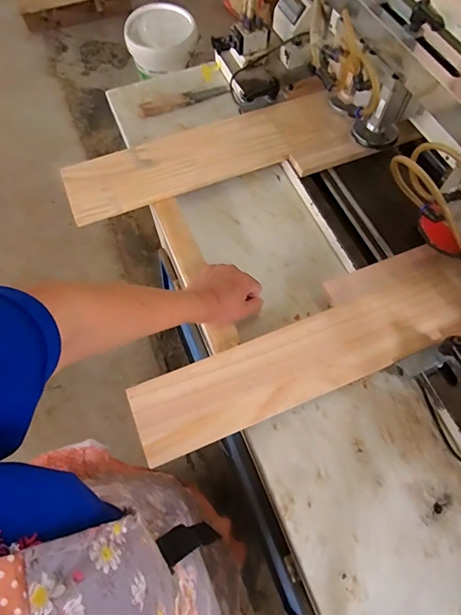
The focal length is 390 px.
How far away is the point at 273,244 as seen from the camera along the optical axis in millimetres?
628

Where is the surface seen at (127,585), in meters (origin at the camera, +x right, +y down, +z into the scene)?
(-0.057, 0.155, 0.214)

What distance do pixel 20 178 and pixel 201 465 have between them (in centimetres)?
144.5

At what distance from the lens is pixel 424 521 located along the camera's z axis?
46.4 centimetres

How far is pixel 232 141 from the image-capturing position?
0.668m

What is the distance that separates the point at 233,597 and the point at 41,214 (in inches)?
66.97

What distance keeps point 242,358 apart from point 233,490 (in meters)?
0.828

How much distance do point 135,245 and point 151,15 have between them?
0.921m

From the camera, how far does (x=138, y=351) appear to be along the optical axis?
1.360m

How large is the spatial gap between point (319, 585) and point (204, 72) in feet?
2.927

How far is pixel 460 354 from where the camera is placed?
46.2 cm

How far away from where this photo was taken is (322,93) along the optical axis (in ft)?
2.329

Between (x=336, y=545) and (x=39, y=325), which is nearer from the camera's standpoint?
(x=39, y=325)

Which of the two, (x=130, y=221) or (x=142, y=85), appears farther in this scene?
(x=130, y=221)

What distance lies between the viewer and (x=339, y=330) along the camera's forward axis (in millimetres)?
522

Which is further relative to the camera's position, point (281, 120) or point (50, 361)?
point (281, 120)

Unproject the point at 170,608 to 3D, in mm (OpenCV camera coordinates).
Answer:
(-37, 185, 237)

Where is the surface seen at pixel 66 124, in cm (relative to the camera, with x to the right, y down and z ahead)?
(-75.4, -84.1, 177.4)

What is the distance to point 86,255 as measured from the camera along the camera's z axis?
61.76 inches

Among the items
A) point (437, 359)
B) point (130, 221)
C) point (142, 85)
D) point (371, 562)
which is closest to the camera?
point (371, 562)

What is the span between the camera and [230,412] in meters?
0.482

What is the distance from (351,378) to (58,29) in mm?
2218

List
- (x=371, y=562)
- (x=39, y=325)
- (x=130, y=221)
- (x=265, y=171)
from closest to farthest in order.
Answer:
(x=39, y=325)
(x=371, y=562)
(x=265, y=171)
(x=130, y=221)
